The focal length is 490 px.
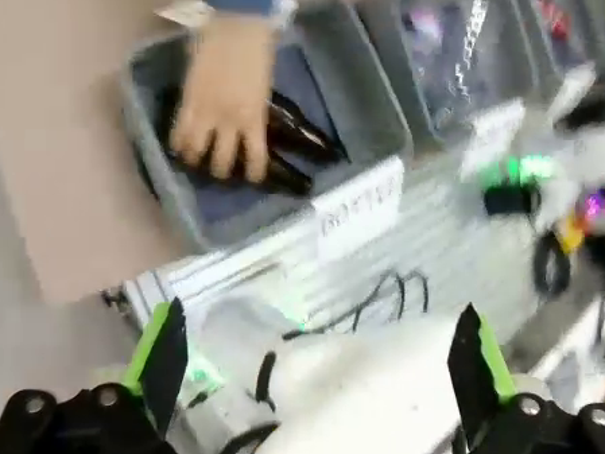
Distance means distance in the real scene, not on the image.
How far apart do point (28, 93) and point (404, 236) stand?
0.67 metres

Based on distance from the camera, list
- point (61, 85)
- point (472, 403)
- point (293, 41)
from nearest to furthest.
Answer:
1. point (472, 403)
2. point (61, 85)
3. point (293, 41)

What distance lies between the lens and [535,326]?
1.10 metres

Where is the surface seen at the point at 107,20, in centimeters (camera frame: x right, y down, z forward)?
(-22.3, -23.4, 49.3)

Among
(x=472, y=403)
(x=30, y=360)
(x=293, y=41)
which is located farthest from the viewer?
(x=30, y=360)

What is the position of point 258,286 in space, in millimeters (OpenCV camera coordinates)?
(-67, 90, 736)

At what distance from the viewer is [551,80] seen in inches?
30.12

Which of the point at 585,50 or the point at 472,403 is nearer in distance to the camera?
the point at 472,403

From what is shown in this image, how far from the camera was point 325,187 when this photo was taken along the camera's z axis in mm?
606

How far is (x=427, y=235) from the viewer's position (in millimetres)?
923

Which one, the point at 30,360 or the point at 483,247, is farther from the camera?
the point at 30,360

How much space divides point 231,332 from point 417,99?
0.39 meters

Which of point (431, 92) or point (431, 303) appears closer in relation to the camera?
point (431, 92)

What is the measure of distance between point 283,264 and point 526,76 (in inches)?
20.29

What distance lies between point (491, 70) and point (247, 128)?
0.54 metres

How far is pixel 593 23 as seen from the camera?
873 mm

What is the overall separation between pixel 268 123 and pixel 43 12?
293 mm

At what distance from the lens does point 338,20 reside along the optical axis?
21.94 inches

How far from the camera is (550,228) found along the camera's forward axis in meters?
1.12

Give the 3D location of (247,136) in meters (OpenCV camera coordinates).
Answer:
(-0.052, -0.085, 0.455)

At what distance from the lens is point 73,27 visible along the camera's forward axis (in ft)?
1.56

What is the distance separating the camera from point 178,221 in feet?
1.56

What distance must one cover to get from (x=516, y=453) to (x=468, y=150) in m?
0.66
